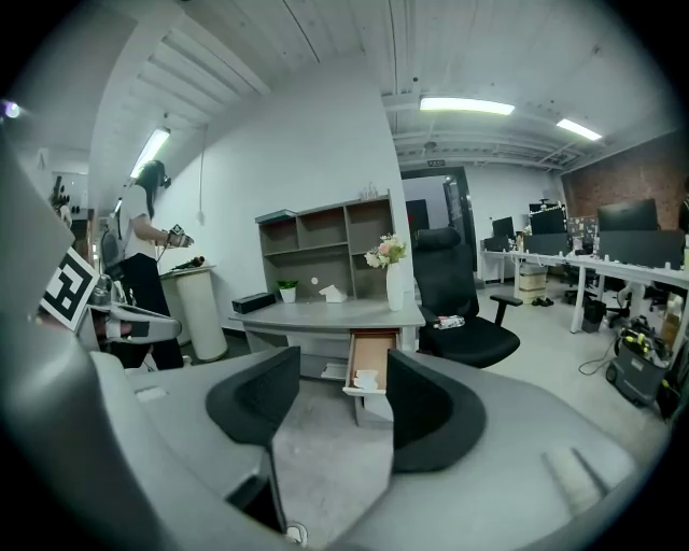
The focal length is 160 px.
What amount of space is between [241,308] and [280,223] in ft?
2.024

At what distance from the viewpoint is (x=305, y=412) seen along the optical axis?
2.803 feet

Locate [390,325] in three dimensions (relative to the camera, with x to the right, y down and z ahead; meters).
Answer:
(0.173, 0.200, 0.563)

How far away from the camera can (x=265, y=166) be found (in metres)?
1.094

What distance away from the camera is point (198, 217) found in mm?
1393

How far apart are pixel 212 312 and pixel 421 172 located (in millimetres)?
3997

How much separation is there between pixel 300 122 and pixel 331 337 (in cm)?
147.6

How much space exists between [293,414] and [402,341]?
897 millimetres

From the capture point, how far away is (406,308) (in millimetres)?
698

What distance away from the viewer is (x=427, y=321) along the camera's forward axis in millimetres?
709

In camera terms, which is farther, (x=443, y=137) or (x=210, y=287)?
(x=443, y=137)

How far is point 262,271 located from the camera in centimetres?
122.0

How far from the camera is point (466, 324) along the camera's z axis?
0.904 metres

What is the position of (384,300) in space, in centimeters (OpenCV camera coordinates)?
(22.7, 16.3, 85.3)

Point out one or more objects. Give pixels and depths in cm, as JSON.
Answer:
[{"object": "grey desk", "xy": [324, 315], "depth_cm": 73.5}, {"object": "open wooden drawer", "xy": [374, 352], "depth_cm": 63.1}]

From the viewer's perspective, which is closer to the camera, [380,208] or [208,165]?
[380,208]

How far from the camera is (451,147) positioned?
2.273 metres

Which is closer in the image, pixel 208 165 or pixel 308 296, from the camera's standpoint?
pixel 308 296
